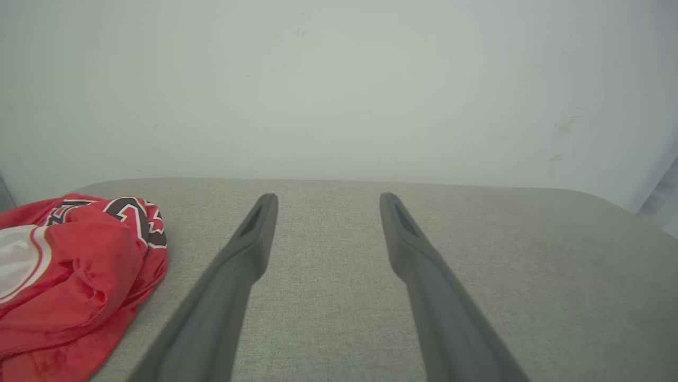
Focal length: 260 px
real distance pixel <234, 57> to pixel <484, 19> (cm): 54
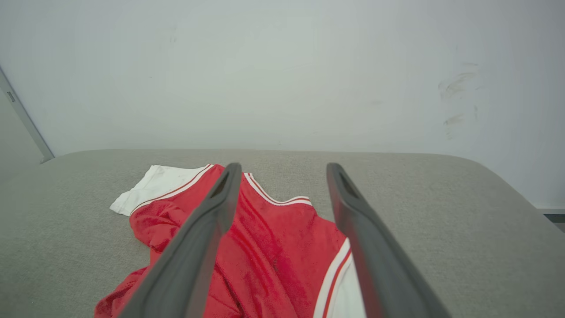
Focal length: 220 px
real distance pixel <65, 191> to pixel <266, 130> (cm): 48
